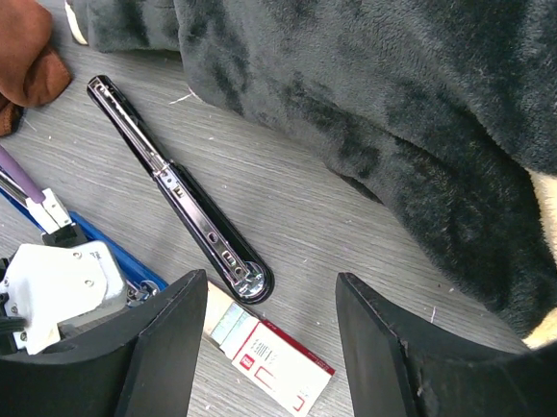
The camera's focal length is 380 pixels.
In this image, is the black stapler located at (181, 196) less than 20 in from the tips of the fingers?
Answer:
Yes.
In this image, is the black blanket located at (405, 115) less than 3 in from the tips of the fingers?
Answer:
No.
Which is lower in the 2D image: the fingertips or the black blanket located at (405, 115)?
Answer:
The fingertips.
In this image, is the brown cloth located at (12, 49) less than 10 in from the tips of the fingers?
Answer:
No.
